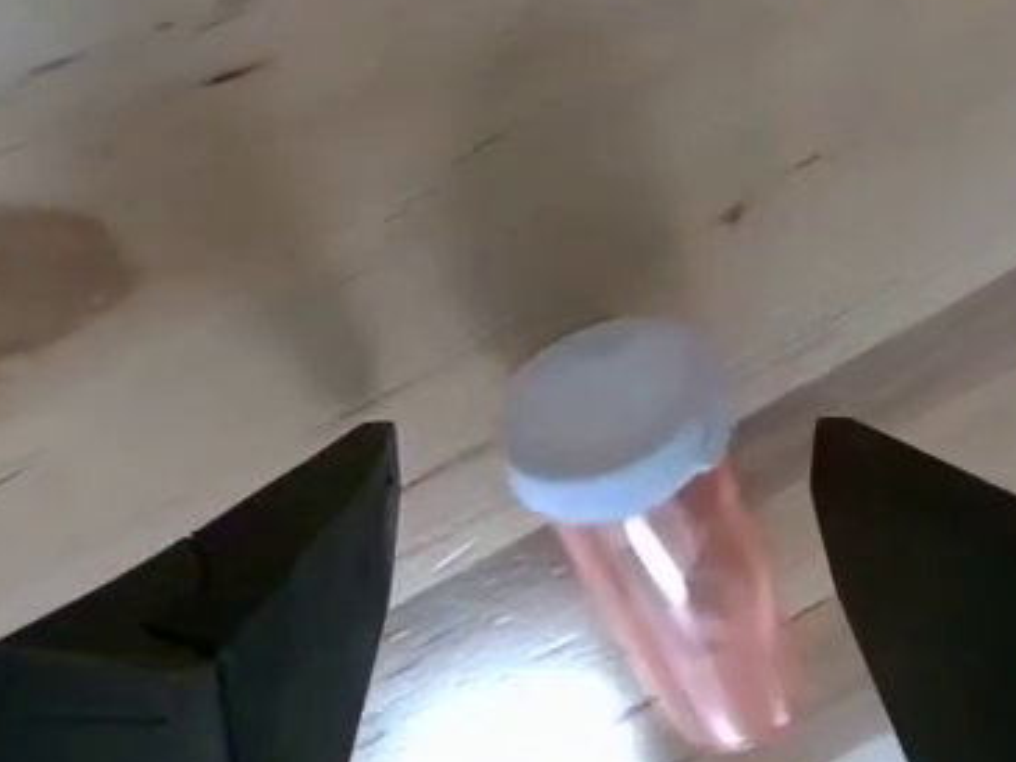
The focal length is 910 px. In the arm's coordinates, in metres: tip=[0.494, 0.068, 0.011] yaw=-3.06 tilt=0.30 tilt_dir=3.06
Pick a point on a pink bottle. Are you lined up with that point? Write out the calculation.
Pink bottle: at (663, 549)
Spot straight below the gripper: (622, 452)
Gap right in the picture ≈ 0.006 m
Gap up in the picture ≈ -0.015 m
Picture right, in the arm's axes = (cos(yaw), sin(yaw)) = (cos(-3.06), sin(-3.06)) = (-0.997, -0.082)
Picture up, in the arm's axes = (-sin(yaw), cos(yaw)) = (0.082, -0.997)
Move = gap right × picture right + gap up × picture up = 0.006 × (-0.997, -0.082) + (-0.015) × (0.082, -0.997) = (-0.007, 0.014) m
New position = tip + move = (0.494, 0.068) + (-0.007, 0.014) = (0.487, 0.082) m
Length of the move = √((-0.007)² + 0.014²) = 0.016 m
Lined up (within 0.02 m)? 0.016 < 0.02, so yes
